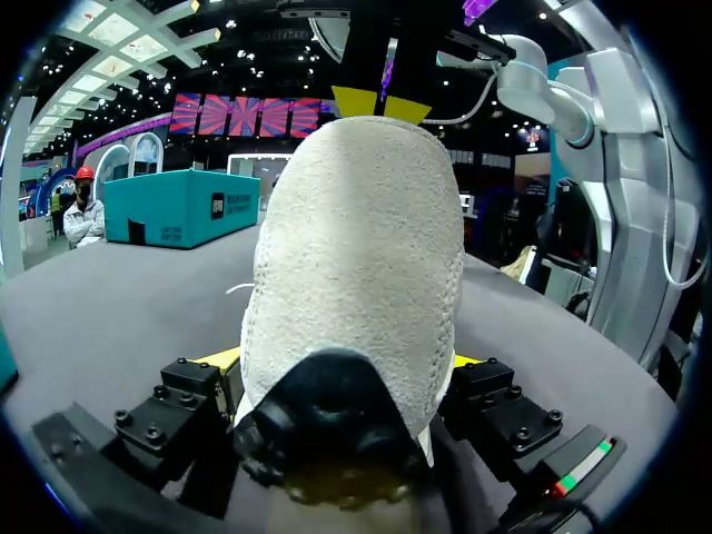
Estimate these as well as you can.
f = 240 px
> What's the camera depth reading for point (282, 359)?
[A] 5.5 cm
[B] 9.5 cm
A
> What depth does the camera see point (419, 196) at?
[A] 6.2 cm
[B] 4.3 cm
A
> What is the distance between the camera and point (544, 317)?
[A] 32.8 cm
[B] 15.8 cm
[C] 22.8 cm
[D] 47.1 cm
C
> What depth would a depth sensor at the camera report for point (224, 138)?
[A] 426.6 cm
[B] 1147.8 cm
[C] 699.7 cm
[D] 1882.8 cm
A
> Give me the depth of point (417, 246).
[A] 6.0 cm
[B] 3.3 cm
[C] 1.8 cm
A
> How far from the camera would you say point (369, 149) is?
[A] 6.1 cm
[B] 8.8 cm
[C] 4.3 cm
A
